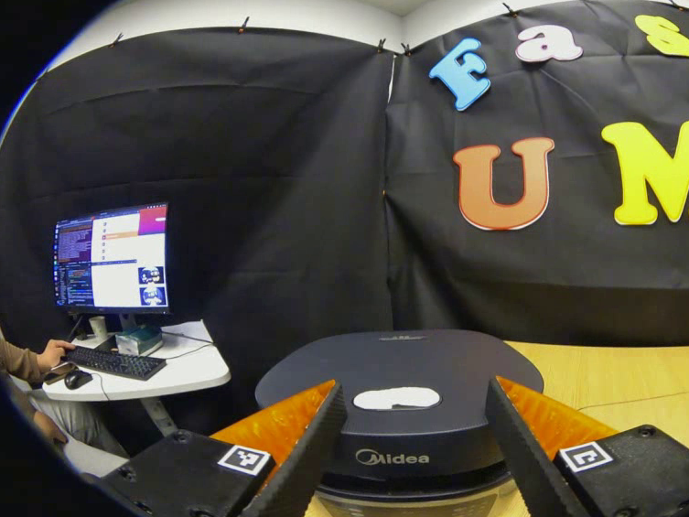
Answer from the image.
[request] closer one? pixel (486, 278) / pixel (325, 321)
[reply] Pixel (486, 278)
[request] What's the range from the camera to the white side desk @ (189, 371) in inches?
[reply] 22.0 inches
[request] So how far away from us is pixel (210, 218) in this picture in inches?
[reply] 33.3 inches
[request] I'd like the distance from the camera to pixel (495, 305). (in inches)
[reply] 27.2 inches
